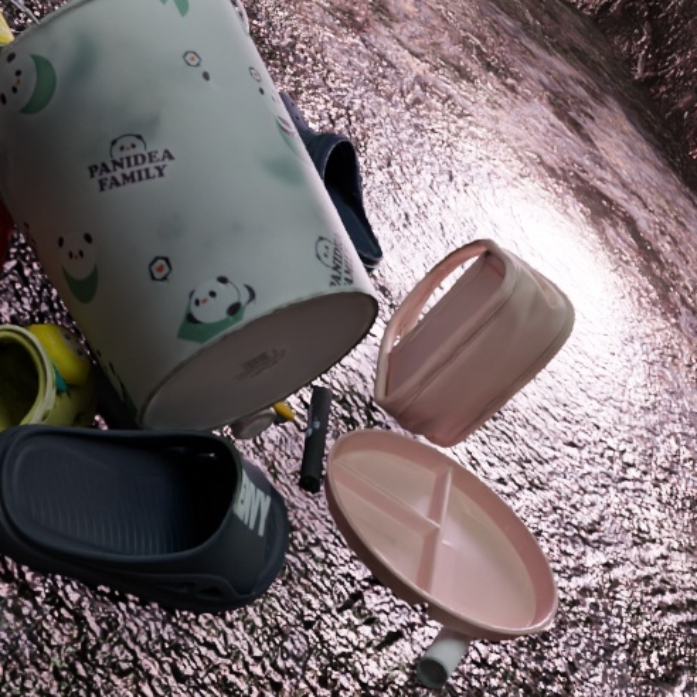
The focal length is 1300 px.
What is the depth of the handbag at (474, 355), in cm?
128.6
